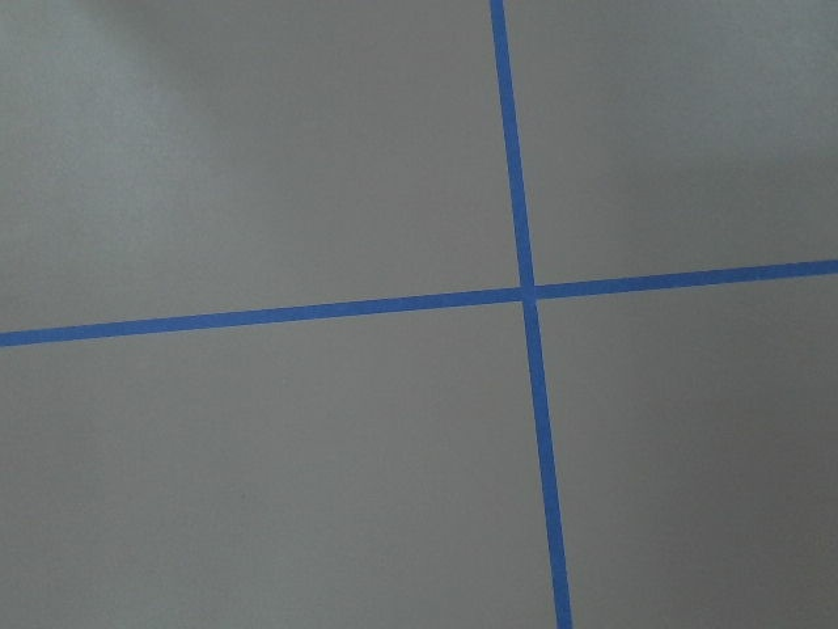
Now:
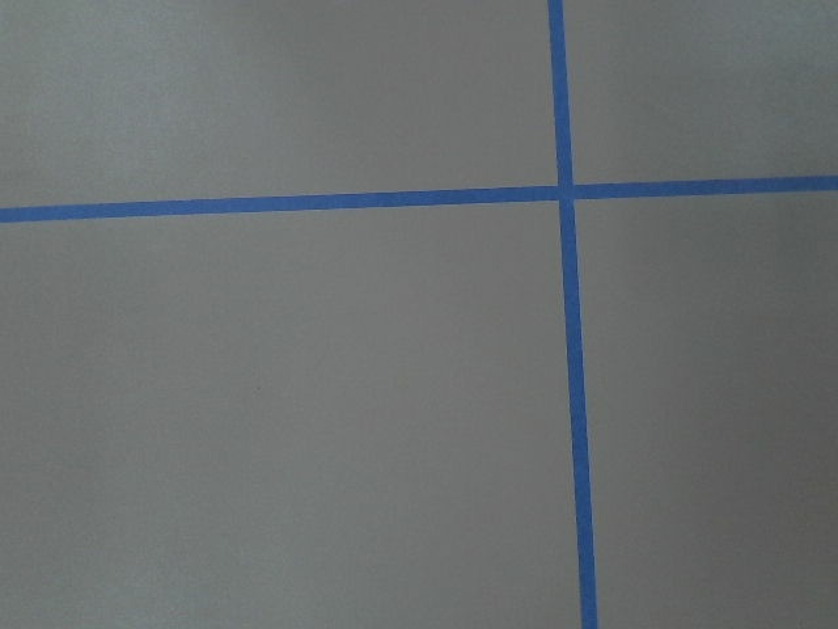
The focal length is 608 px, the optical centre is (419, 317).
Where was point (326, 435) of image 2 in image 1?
[310, 541]
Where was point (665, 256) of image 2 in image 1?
[626, 349]
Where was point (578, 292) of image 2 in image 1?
[545, 388]
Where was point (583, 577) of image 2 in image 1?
out of view
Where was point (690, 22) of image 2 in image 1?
[635, 127]
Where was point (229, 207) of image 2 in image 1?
[209, 323]
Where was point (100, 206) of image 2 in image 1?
[85, 327]
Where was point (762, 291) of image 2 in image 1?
[720, 378]
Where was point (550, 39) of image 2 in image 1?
[505, 149]
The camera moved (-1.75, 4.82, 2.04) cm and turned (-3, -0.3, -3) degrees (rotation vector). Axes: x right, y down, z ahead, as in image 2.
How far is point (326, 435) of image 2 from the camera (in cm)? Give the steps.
Same point in image 1: (310, 541)
Lens distortion: small
Without the rotation = (310, 541) rotated by (3, 0.3, 3) degrees = (305, 500)
Shift in y = 500 - 435 = 65 px
Pixels from centre = 500 - 317 = 183 px
Depth = (focal length * move down - pixels from centre * move ahead) / shift = (608 * 4.82 - 183 * 2.04) / 65 = (2930.56 - 373.32) / 65 = 2557.24 / 65 = 39.3 cm
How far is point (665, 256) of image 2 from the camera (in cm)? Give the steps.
Same point in image 1: (626, 349)
Lens distortion: small
Without the rotation = (626, 349) rotated by (3, 0.3, 3) degrees = (628, 328)
Shift in y = 328 - 256 = 72 px
Pixels from centre = 328 - 317 = 11 px
Depth = (focal length * move down - pixels from centre * move ahead) / shift = (608 * 4.82 - 11 * 2.04) / 72 = (2930.56 - 22.44) / 72 = 2908.12 / 72 = 40.4 cm
